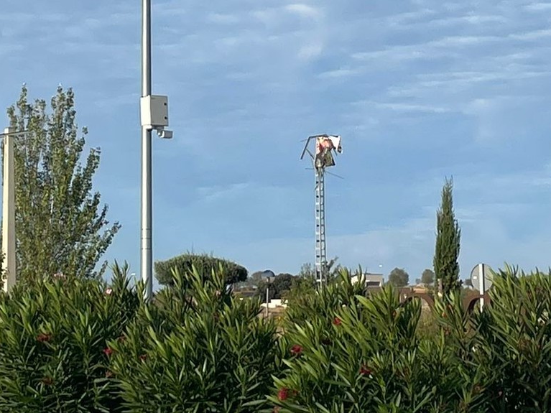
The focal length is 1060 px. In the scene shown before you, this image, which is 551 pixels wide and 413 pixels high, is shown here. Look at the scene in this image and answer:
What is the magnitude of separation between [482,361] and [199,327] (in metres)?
2.15

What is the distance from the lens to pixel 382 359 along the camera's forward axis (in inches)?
262

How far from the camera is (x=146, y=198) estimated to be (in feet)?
51.7

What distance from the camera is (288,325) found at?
8.67 m

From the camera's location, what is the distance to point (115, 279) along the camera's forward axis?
9706 millimetres

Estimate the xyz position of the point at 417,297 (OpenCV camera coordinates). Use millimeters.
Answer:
(1000, 645, 7476)

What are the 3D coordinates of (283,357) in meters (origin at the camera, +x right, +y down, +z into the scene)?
(0.06, 1.11, 7.80)

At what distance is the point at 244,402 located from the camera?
306 inches

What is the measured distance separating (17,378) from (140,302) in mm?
1268

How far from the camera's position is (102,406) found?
29.3 feet

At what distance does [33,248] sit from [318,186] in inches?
727

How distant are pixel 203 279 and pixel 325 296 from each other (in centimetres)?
107

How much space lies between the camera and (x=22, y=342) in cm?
940

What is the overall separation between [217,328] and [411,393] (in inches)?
76.3

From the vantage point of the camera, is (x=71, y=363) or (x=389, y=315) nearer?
(x=389, y=315)

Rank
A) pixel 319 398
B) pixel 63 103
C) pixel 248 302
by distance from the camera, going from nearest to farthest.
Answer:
pixel 319 398 < pixel 248 302 < pixel 63 103

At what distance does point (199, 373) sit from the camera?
7737 mm

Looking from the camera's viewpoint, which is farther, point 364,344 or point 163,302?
point 163,302

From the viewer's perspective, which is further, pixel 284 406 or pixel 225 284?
pixel 225 284

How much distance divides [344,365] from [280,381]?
17.2 inches

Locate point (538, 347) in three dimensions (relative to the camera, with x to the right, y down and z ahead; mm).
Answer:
(1823, 981, 7338)

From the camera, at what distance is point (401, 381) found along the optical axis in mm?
6733

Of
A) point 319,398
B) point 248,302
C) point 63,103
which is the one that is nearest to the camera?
point 319,398
